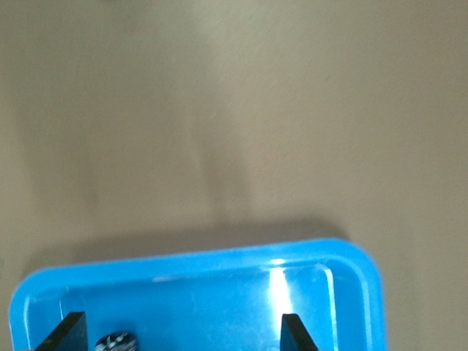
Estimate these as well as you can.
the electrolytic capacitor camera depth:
23 centimeters
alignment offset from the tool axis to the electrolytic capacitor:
left by 5 centimeters; down by 4 centimeters
